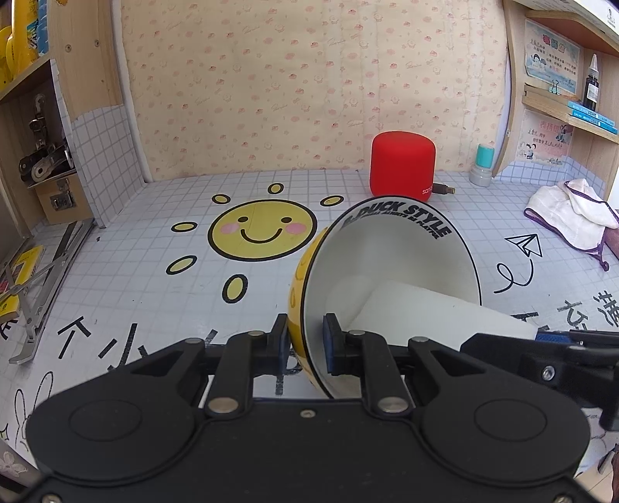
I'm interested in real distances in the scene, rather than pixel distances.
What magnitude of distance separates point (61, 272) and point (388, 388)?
0.36 m

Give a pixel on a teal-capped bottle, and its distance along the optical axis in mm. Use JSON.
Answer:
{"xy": [482, 166], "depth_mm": 362}

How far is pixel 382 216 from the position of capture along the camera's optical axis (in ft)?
0.49

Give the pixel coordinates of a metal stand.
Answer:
(42, 279)

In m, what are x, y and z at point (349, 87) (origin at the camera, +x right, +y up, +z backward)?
(0.058, 0.227, -0.344)

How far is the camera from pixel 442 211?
32.2 cm

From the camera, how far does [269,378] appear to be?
17.1 centimetres

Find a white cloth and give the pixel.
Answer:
(569, 216)

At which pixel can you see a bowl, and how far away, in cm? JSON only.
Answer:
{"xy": [391, 263], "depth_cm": 16.3}

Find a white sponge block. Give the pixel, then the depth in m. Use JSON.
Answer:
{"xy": [433, 313], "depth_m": 0.131}

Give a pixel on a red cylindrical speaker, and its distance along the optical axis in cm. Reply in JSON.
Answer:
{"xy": [402, 166], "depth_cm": 28.9}

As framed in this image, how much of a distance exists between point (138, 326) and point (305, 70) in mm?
357

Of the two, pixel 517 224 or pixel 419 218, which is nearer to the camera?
pixel 419 218

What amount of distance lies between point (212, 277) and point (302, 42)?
311 mm

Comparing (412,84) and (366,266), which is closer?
(366,266)

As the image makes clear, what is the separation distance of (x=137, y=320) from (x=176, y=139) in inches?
11.92

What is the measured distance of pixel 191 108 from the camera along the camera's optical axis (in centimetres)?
35.9

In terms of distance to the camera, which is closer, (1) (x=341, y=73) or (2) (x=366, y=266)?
(2) (x=366, y=266)

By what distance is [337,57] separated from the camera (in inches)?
12.44

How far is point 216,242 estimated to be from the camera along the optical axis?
28.8 cm

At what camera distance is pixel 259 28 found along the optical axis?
0.936 feet

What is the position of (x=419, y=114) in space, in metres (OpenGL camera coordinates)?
(0.165, 0.204, -0.362)

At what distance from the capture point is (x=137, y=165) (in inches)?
15.73
